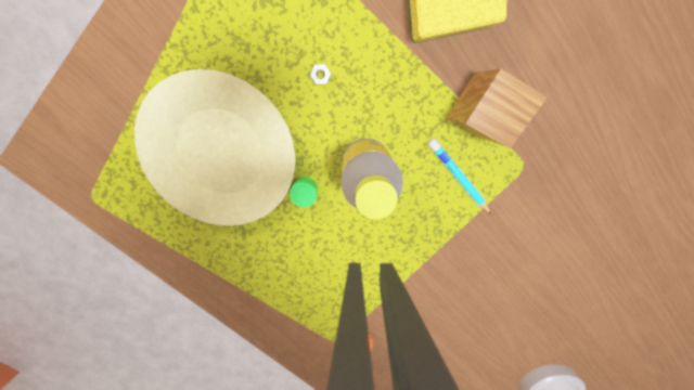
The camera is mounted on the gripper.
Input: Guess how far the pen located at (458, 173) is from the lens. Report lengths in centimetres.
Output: 30 centimetres
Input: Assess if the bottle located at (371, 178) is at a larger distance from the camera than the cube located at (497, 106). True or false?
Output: false
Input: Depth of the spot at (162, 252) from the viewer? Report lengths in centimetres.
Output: 35 centimetres
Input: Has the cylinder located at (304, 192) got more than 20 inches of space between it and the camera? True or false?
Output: false
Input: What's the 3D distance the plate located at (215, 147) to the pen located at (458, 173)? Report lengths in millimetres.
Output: 266 millimetres
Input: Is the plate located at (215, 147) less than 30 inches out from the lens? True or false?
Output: true
